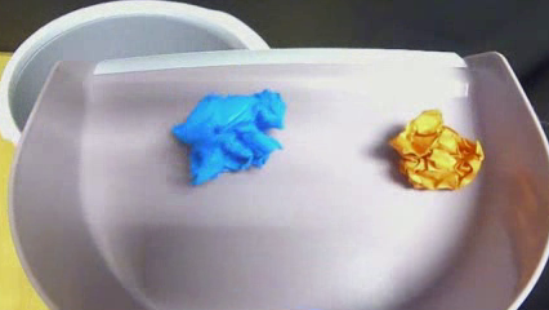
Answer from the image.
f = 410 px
(1) gripper aperture needed for the blue paper ball at (228, 133)? Tell me briefly.
Solution: The blue paper ball at (228, 133): about 4.8 cm.
(2) Find the distance between the orange paper ball at (437, 150) and the camera. Tell me briefly.
Solution: Around 17.2 cm.
(3) Distance, the blue paper ball at (228, 133) to the pale dustpan at (290, 278)? Answer in a sentence.
Solution: My estimate is 7.5 cm.
